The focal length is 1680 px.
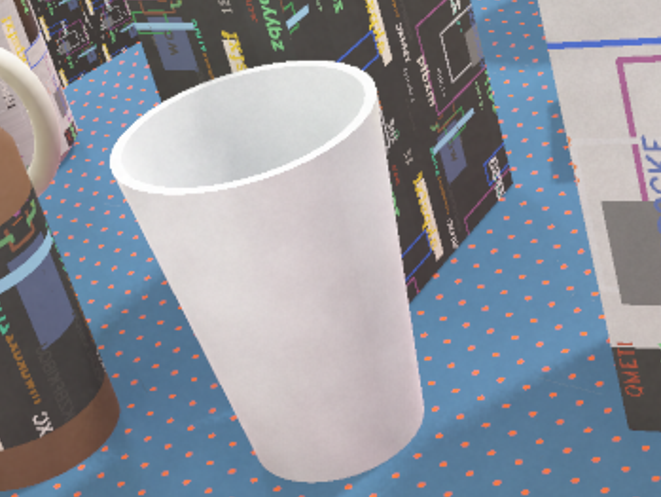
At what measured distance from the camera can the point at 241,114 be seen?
481mm

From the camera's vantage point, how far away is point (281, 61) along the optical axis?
0.487 meters

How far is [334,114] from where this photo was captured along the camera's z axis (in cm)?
47.2

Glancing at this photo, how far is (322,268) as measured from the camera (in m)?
0.434
